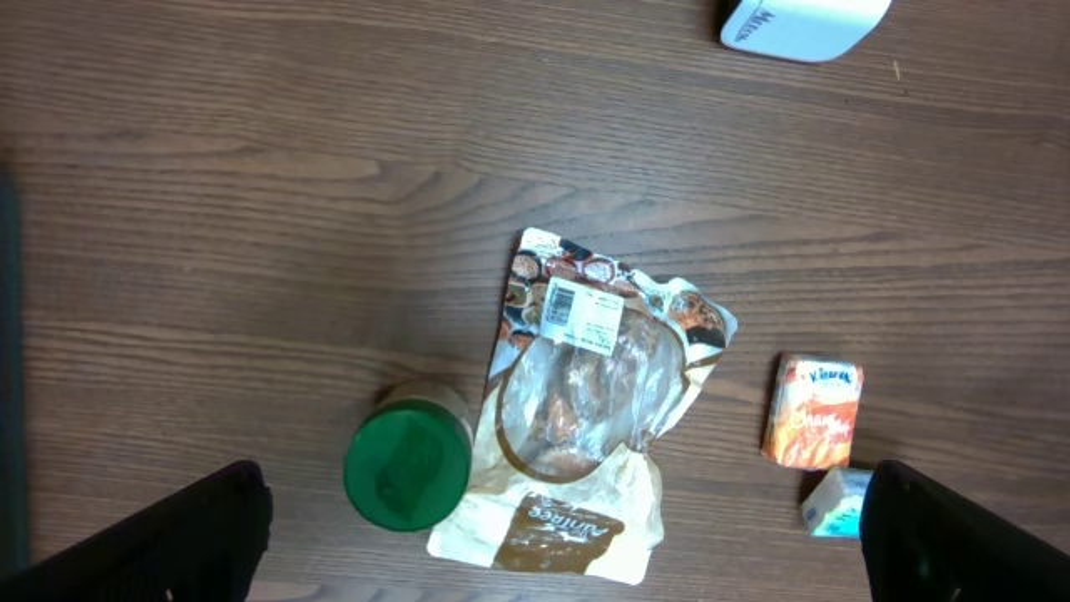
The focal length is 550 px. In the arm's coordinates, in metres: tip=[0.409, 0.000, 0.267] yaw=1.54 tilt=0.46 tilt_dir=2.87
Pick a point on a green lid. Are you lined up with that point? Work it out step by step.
Green lid: pixel (410, 448)
Where the gripper would land: (487, 346)
Error right in the picture ~ -0.042 m
Error up in the picture ~ -0.045 m
Picture right, in the arm's axes = (cos(yaw), sin(yaw)) = (cos(1.54), sin(1.54)) = (0.031, 1.000)
Picture up, in the arm's axes = (-sin(yaw), cos(yaw)) = (-1.000, 0.031)
Move = error right * picture right + error up * picture up = -0.042 * (0.031, 1.000) + (-0.045) * (-1.000, 0.031) = (0.044, -0.043) m
New position = tip + move = (0.409, 0.000) + (0.044, -0.043) = (0.453, -0.043) m
Distance to move = sqrt(0.044**2 + (-0.043)**2) = 0.062 m
Lined up (within 0.02 m)? 0.062 >= 0.02, so no
